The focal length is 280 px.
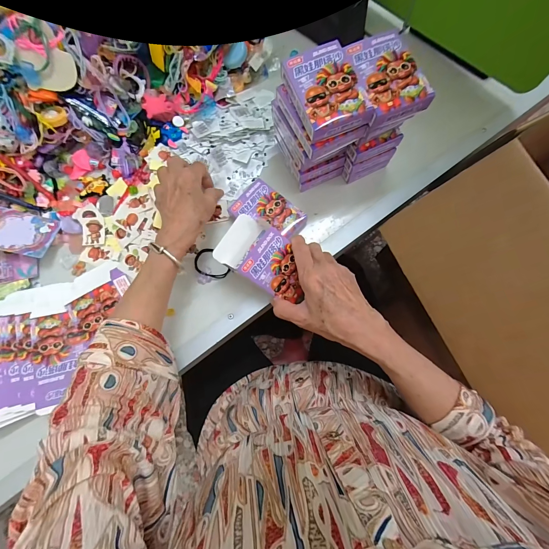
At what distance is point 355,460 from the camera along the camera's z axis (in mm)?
237

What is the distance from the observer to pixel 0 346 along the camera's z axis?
0.35m

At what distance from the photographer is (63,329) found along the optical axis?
370 mm

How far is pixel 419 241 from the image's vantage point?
379 millimetres

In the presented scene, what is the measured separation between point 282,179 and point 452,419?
1.200 ft

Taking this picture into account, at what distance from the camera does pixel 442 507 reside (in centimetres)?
19.3

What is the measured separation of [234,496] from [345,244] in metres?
0.31

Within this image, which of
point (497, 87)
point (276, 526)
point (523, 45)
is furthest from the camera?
point (497, 87)

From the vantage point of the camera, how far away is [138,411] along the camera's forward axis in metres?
0.27

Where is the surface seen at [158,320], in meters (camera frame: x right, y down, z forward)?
(-0.124, 0.049, 0.300)

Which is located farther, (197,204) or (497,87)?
(497,87)

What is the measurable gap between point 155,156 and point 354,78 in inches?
11.49

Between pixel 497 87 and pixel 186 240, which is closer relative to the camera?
pixel 186 240

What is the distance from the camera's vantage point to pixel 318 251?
0.34 metres

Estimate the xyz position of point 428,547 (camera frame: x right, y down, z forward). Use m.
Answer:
(0.090, 0.160, 0.165)

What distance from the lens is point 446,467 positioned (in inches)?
8.89

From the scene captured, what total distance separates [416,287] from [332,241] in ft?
0.43

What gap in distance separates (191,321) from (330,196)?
0.27 m

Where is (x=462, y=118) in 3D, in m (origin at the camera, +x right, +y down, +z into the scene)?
(0.288, -0.239, 0.433)

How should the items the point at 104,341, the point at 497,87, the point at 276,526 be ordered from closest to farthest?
the point at 276,526 < the point at 104,341 < the point at 497,87

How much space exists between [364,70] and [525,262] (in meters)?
0.28

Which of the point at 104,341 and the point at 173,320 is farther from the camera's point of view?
the point at 173,320

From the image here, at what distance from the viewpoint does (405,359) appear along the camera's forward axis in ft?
0.98
